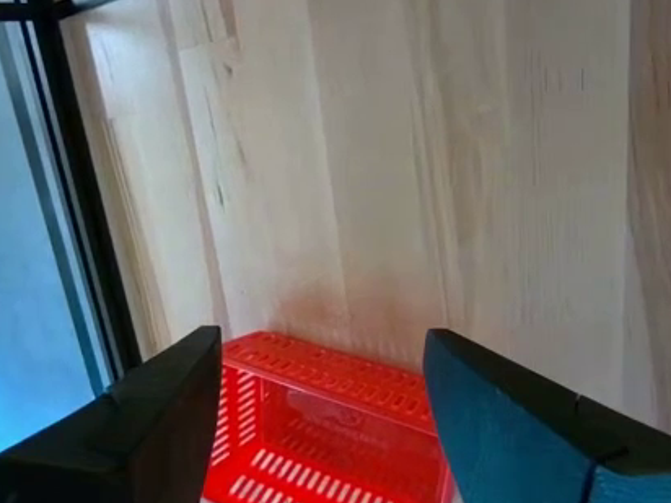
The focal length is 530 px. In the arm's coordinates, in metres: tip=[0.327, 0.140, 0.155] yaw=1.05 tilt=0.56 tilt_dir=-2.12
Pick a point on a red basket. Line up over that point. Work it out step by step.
Red basket: at (326, 461)
Where the gripper would land: (502, 202)
Error right in the image ≈ -0.086 m
Error up in the image ≈ -0.183 m
Image right, in the arm's axes = (cos(yaw), sin(yaw)) = (cos(1.05), sin(1.05)) = (0.498, 0.867)
Image up, in the arm's axes = (-sin(yaw), cos(yaw)) = (-0.867, 0.498)
Move = error right × image right + error up × image up = -0.086 × (0.498, 0.867) + (-0.183) × (-0.867, 0.498) = (0.116, -0.166) m
New position = tip + move = (0.327, 0.140) + (0.116, -0.166) = (0.443, -0.026) m
Length of the move = √(0.116² + (-0.166)²) = 0.203 m
Lined up to begin with (within 0.02 m)? 0.203 ≥ 0.02, so no
